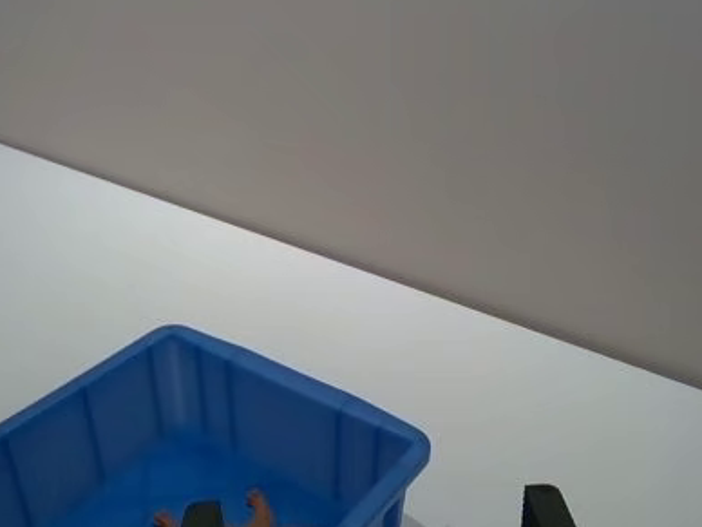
<question>When you look at this photo, can you tell me which of the two, the spot at (261, 214) or the spot at (400, 180), is positioned farther away from the camera that took it? Use a full sentence.</question>
<answer>In terms of distance to the camera, between the spot at (261, 214) and the spot at (400, 180) the larger belongs to the spot at (261, 214).</answer>
<question>When you look at this photo, can you tell me which of the two, the spot at (447, 459) or the spot at (628, 332), is positioned farther away from the camera that took it? Use a full sentence.</question>
<answer>In terms of distance to the camera, between the spot at (447, 459) and the spot at (628, 332) the larger belongs to the spot at (628, 332).</answer>
<question>When you look at this photo, can you tell me which of the two, the spot at (140, 91) or the spot at (483, 392), is positioned farther away from the camera that took it? Use a full sentence.</question>
<answer>In terms of distance to the camera, between the spot at (140, 91) and the spot at (483, 392) the larger belongs to the spot at (140, 91).</answer>
<question>How far is the spot at (49, 84) from me, looking through this camera? Use a full sentence.</question>
<answer>In camera coordinates, the spot at (49, 84) has a depth of 0.777 m.</answer>
